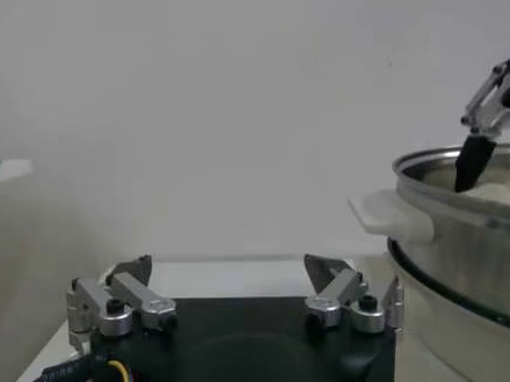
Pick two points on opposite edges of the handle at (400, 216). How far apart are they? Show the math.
Real span: about 6.8 cm
Opposite edges: (349, 203), (432, 225)
Apparent span = sqrt((432 - 349)^2 + (225 - 203)^2) = 86 px
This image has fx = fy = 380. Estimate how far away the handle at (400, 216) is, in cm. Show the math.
Distance from the camera = focal length * real span / apparent span = 380 * 6.8 / 86 = 30.0 cm
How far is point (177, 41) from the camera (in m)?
0.623
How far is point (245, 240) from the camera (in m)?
0.683
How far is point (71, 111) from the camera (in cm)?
66.7
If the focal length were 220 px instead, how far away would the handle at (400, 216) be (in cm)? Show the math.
Distance from the camera = focal length * real span / apparent span = 220 * 6.8 / 86 = 17.4 cm
